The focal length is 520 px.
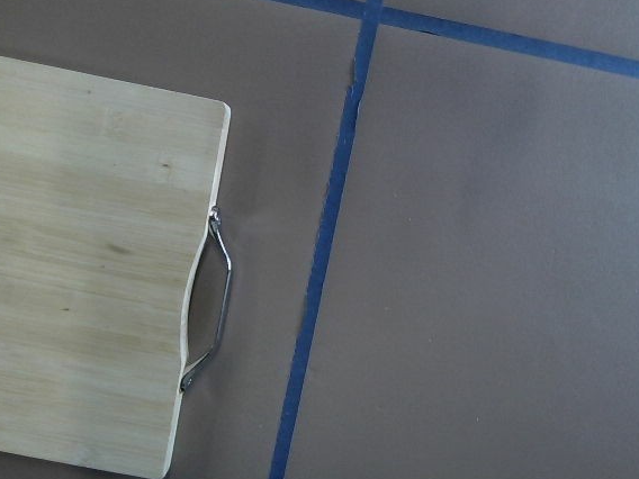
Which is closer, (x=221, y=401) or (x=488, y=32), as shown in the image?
(x=488, y=32)

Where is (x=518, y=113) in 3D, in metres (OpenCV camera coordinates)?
(0.125, -0.079, 0.324)

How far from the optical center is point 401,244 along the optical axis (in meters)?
0.33

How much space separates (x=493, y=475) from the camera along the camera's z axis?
0.34 m

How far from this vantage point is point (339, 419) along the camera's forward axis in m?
0.34

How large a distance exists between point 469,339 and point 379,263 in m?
0.08

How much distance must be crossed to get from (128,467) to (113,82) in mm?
241

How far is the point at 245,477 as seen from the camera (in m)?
0.34

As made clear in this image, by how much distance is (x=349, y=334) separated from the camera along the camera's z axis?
0.34 metres

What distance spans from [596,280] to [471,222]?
91 mm

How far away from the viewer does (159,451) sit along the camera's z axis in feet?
1.10

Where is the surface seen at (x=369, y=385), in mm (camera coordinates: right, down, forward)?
(33, 96, 340)

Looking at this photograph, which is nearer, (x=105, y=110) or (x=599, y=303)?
(x=105, y=110)

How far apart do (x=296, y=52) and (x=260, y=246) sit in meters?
0.12

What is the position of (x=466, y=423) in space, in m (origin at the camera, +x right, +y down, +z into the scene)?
(0.097, 0.122, 0.342)

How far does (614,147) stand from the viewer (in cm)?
32.6

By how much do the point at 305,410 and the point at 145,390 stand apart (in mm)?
103

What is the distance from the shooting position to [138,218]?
0.32m

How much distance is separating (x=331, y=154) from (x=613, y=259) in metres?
0.20

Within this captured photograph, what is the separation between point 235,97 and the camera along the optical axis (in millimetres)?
324
